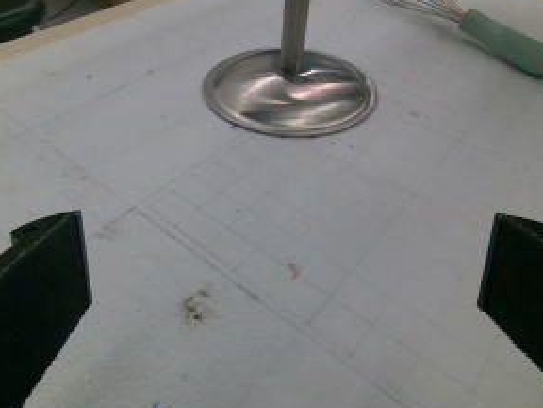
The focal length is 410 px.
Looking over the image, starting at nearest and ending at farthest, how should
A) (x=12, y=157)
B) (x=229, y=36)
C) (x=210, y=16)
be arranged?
1. (x=12, y=157)
2. (x=229, y=36)
3. (x=210, y=16)

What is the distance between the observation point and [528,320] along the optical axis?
87mm

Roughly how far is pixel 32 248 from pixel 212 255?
0.16 metres

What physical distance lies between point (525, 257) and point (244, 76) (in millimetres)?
311

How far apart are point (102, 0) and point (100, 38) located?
185.6cm

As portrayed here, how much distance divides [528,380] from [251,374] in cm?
12.2

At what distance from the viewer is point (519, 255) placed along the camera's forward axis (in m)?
0.09

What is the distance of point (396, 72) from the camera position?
411mm

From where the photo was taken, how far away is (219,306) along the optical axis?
20.2 cm

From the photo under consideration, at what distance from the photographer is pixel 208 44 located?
1.414 feet

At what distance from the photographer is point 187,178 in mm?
273

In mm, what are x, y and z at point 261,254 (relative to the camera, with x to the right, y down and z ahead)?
(-6, 28, 229)

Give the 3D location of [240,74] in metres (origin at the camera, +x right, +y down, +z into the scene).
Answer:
(-0.028, -0.115, 0.365)

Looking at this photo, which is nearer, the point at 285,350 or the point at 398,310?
the point at 285,350

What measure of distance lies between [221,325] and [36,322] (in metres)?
0.13

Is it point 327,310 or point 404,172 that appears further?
point 404,172

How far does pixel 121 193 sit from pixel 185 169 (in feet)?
0.15

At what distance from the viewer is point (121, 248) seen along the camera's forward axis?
0.739 feet

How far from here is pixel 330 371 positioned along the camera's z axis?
0.599ft

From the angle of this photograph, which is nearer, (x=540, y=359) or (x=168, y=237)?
(x=540, y=359)

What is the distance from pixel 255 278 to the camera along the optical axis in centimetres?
21.7

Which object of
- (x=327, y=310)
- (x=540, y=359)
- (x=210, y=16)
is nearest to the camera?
(x=540, y=359)

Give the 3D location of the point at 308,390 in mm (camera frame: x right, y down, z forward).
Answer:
(15, 79, 176)
